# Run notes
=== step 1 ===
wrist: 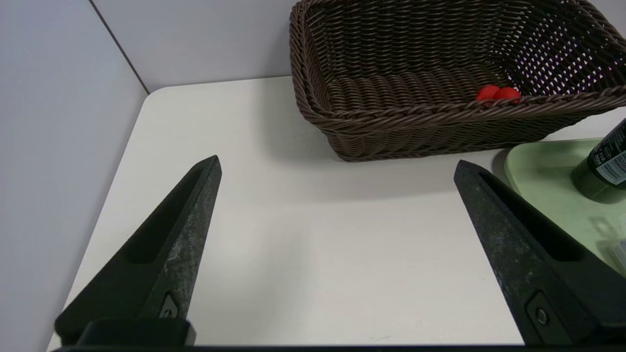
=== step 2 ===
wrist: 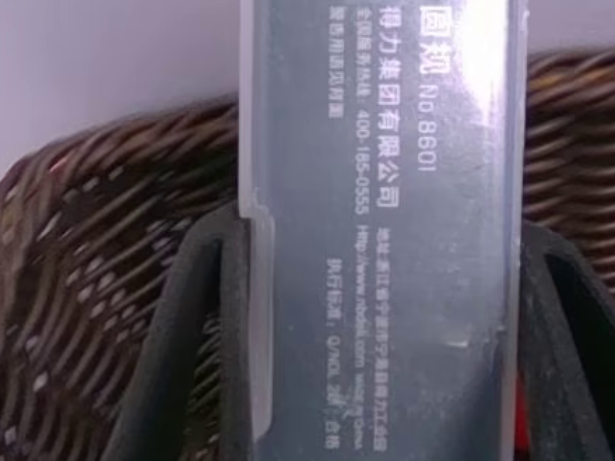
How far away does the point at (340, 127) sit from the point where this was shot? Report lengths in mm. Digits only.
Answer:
115
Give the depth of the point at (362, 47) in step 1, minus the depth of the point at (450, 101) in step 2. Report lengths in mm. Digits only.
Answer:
277
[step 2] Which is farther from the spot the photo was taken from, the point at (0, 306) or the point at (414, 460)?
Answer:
point at (0, 306)
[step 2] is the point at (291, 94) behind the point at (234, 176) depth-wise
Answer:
nope
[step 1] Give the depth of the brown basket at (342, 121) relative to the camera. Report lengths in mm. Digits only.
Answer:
249
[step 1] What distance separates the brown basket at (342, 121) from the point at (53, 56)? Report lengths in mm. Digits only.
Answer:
284
